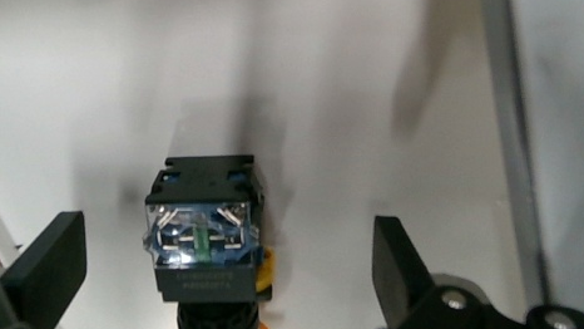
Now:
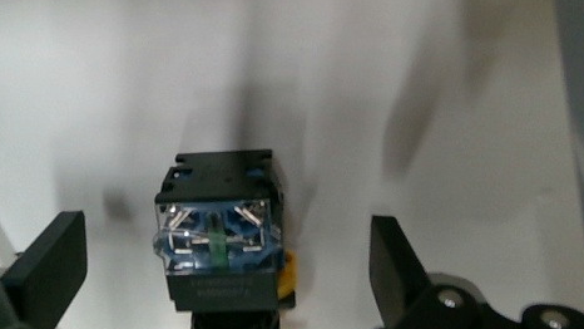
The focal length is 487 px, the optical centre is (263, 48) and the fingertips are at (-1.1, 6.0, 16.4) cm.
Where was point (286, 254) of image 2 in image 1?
[265, 251]
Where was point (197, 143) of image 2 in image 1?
[185, 148]
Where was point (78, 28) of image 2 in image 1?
[81, 42]
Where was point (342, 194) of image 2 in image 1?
[319, 196]
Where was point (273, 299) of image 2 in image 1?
[252, 292]
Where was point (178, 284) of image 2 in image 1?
[165, 277]
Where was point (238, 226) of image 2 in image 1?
[220, 226]
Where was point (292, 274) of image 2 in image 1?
[270, 269]
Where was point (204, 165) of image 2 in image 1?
[191, 168]
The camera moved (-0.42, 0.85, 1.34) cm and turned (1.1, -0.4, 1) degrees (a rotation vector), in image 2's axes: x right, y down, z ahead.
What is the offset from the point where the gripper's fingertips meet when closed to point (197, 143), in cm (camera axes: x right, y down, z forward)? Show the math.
Same point in image 1: (185, 148)
Lens distortion: small
With the camera's turn undone = (185, 148) rotated by (-1.1, 0.4, -1) degrees = (190, 159)
Shift in y = 159 - 143 = 16 px
Pixels from centre = 159 - 48 = 111 px
Depth = (focal length * move down - pixels from centre * move ahead) / shift = (487 * 0.85 - 111 * 1.34) / 16 = (413.95 - 148.74) / 16 = 265.21 / 16 = 16.6 cm
Right of the camera = (x - centre x) * depth / focal length = (197 - 263) * 16.6 / 487 = -2.2 cm
Down from the camera = (y - centre y) * depth / focal length = (143 - 48) * 16.6 / 487 = 3.2 cm
From the fingertips = (right, down, depth) - fingertips = (-2.2, 3.2, 16.6) - (-1.1, 6.0, 16.4) = (-1.1, -2.8, 0.2) cm
Between the fingers? no
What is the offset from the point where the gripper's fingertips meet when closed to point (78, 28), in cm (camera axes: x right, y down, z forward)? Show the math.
Same point in image 1: (81, 42)
Lens distortion: small
With the camera's turn undone = (81, 42) rotated by (-1.1, 0.4, -1) degrees = (85, 54)
Shift in y = 54 - 28 = 26 px
Pixels from centre = 54 - 48 = 6 px
Depth = (focal length * move down - pixels from centre * move ahead) / shift = (487 * 0.85 - 6 * 1.34) / 26 = (413.95 - 8.04) / 26 = 405.91 / 26 = 15.6 cm
Right of the camera = (x - centre x) * depth / focal length = (78 - 263) * 15.6 / 487 = -5.9 cm
Down from the camera = (y - centre y) * depth / focal length = (28 - 48) * 15.6 / 487 = -0.6 cm
From the fingertips = (right, down, depth) - fingertips = (-5.9, -0.6, 15.6) - (-1.1, 6.0, 16.4) = (-4.8, -6.6, -0.8) cm
Between the fingers? no
